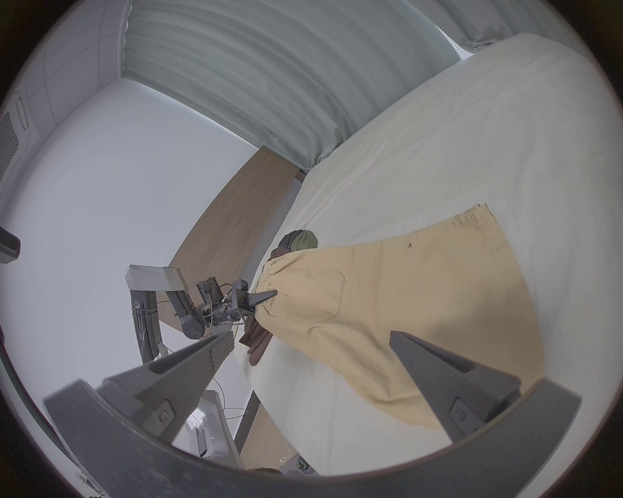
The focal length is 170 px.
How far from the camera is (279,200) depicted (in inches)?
49.19

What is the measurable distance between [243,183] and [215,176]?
22.9cm

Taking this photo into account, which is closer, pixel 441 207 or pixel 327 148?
pixel 441 207

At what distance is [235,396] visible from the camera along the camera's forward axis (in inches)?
32.03

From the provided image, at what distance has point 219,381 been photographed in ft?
2.621

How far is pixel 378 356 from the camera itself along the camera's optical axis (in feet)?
0.629

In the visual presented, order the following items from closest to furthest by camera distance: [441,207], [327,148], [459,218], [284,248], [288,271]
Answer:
1. [459,218]
2. [441,207]
3. [288,271]
4. [284,248]
5. [327,148]

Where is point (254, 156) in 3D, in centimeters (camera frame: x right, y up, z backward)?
(-46.2, 76.1, -123.0)

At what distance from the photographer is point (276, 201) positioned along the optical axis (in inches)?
48.78

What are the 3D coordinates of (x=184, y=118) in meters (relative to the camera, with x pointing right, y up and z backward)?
(-1.107, 1.151, -1.006)

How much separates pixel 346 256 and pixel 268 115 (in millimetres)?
1331

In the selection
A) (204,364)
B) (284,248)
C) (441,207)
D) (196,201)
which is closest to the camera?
(204,364)

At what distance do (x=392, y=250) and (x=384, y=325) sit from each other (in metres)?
0.129

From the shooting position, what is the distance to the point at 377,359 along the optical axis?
18.9 cm

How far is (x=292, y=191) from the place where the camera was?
4.398 ft

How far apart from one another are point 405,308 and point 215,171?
1397 millimetres

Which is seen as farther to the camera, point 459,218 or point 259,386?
point 259,386

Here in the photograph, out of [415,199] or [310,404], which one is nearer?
[310,404]

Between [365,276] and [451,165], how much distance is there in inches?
11.27

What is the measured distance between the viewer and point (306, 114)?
3.271ft

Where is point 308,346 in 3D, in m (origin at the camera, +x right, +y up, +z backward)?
(-0.005, -0.173, -0.278)

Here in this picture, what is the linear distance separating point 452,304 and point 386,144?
1.960 ft

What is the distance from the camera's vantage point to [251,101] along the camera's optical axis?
0.973 meters
